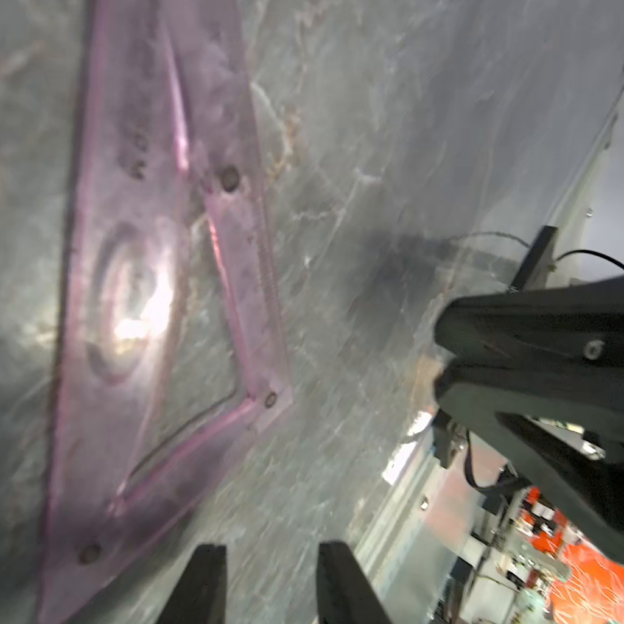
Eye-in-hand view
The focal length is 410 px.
Question: Does the purple triangle ruler at (168, 133) appear on the right-hand side relative to the gripper?
Answer: no

Question: In the wrist cam view, is the purple triangle ruler at (168, 133) up or down from where the gripper points, and by how much in metres?
Answer: up: 0.085 m

Question: how much further does the gripper need to advance to be level with the purple triangle ruler at (168, 133)
Answer in metres.
Answer: 0.006 m

